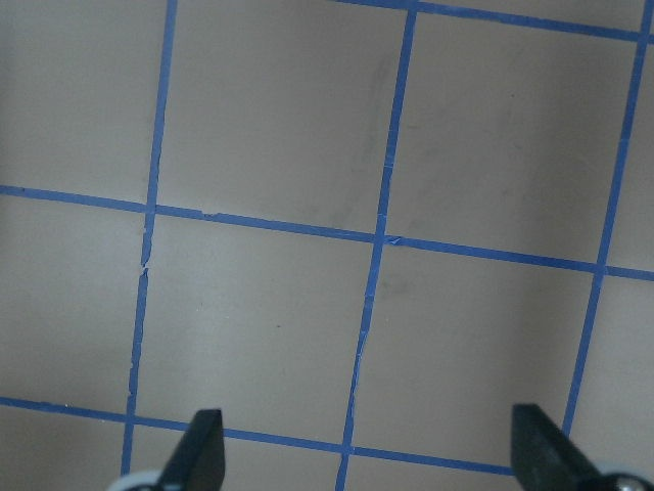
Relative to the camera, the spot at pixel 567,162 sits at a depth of 49.1 centimetres.
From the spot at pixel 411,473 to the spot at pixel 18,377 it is 45.0 centimetres.
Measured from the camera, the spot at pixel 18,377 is 52.5 centimetres away.
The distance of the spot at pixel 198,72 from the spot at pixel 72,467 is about 46.1 centimetres.
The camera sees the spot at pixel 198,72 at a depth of 48.7 centimetres.
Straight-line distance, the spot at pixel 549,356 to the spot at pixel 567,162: 20.8 centimetres.
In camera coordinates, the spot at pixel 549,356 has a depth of 51.5 centimetres.
